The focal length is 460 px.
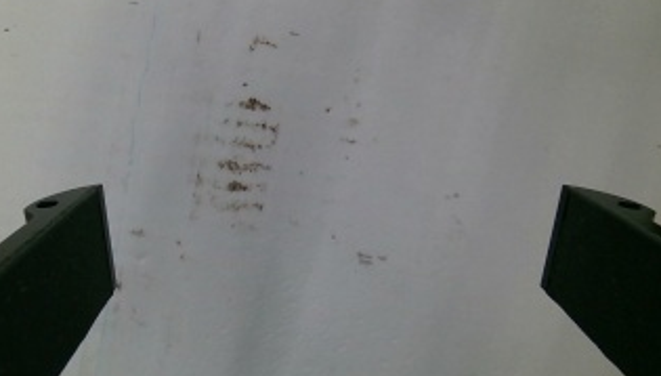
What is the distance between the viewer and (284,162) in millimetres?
247

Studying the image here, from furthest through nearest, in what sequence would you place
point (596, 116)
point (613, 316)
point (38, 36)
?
point (596, 116), point (38, 36), point (613, 316)

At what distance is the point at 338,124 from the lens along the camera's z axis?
24.9 centimetres

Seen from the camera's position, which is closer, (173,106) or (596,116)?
(173,106)

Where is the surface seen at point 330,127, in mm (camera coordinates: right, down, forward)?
(-1, -33, 249)

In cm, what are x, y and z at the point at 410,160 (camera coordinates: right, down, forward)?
(4.3, -1.5, 25.3)

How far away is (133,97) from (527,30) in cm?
21.7

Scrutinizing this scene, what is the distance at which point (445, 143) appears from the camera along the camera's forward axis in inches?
10.03

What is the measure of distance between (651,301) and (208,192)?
0.671 ft

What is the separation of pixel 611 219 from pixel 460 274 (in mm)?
178

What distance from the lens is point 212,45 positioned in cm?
24.1

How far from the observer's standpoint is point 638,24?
26.2 cm

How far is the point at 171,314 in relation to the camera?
0.806 ft

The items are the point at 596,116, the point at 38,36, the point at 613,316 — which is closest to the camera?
the point at 613,316

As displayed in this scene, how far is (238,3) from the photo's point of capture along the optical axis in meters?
0.241

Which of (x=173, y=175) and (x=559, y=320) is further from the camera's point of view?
(x=559, y=320)

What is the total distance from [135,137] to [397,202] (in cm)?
14.7

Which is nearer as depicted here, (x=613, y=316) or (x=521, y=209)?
(x=613, y=316)

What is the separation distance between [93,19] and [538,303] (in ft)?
0.949

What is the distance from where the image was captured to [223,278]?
247mm

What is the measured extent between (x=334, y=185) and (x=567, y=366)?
16.6 cm

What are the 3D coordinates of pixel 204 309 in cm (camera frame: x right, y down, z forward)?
(-7.0, 6.8, 24.7)

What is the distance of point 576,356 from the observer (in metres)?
0.266
